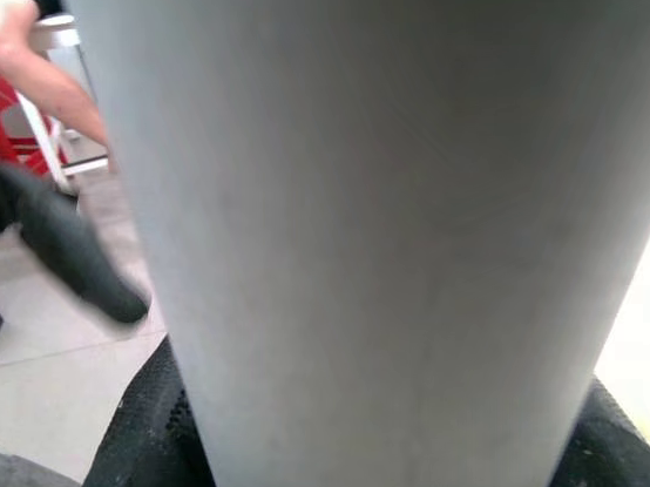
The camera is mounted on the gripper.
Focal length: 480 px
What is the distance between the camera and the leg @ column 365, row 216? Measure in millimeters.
43 mm.
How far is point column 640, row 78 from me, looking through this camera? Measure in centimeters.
4.0 cm.
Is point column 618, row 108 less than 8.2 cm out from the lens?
Yes.
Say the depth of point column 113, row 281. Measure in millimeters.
154 mm.
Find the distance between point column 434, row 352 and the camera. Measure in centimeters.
5.0 cm.
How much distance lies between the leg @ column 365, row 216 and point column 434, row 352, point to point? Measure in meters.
0.017 m.
